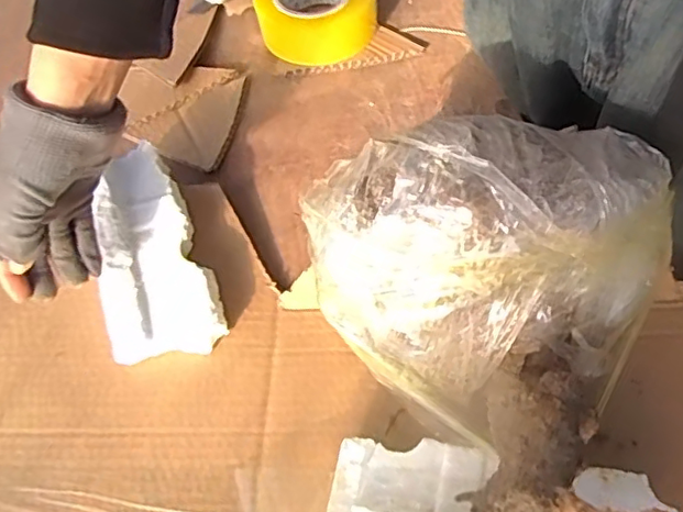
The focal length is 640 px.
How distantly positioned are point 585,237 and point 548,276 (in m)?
0.033

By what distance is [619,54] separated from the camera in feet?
1.350

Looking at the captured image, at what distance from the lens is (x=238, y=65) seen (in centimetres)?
68.8

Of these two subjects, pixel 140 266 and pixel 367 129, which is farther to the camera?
pixel 367 129

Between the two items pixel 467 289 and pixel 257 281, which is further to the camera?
pixel 257 281

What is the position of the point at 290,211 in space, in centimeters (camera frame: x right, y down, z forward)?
(-4.4, -4.1, 57.9)

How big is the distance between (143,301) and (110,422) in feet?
0.295

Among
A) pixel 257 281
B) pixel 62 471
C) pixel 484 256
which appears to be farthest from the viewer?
pixel 257 281

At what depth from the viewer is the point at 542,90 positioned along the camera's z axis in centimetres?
52.3

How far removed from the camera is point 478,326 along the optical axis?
381 mm

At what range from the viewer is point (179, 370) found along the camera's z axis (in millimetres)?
503

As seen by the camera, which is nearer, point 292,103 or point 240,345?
point 240,345

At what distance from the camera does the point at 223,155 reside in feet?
2.014

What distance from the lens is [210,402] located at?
19.30 inches

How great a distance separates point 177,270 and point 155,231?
41 mm

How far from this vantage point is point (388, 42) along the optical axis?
2.226 ft

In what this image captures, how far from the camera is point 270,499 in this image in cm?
44.6

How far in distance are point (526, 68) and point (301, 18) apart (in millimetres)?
264

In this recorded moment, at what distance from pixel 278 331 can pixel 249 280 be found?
5.2 cm

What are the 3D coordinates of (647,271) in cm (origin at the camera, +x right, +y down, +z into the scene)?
(18.9, 1.0, 37.5)

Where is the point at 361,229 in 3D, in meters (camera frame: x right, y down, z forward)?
(0.012, -0.015, 0.354)

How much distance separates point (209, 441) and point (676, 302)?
1.215 ft

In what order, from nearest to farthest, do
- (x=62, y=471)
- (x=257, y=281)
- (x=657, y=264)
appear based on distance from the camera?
(x=657, y=264) → (x=62, y=471) → (x=257, y=281)
